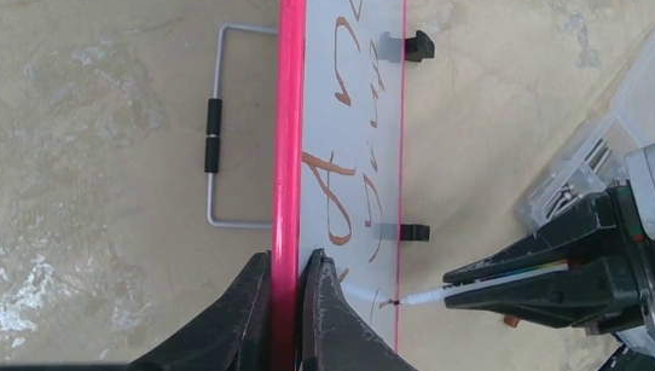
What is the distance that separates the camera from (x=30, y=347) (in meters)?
0.341

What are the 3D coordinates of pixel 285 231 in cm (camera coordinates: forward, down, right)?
(12.2, 1.1, -1.0)

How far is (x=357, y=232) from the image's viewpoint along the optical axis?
215 mm

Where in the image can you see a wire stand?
(214, 117)

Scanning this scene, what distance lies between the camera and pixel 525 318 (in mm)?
348

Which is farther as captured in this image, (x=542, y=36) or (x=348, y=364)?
(x=542, y=36)

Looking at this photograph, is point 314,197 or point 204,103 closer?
point 314,197

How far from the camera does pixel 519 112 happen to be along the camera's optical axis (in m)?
0.476

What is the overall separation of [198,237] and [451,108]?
239 millimetres

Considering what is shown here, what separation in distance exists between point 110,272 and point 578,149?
406 mm

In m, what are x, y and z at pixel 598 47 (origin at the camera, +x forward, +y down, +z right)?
(0.509, -0.135, 0.266)

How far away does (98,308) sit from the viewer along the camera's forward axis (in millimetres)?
355

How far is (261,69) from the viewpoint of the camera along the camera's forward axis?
0.399 m

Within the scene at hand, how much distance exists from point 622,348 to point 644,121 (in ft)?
0.742

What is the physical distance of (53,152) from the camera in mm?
350

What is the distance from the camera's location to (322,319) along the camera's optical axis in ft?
0.321

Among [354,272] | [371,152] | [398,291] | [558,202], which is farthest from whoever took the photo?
[558,202]

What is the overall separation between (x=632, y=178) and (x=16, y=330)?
1.223 ft
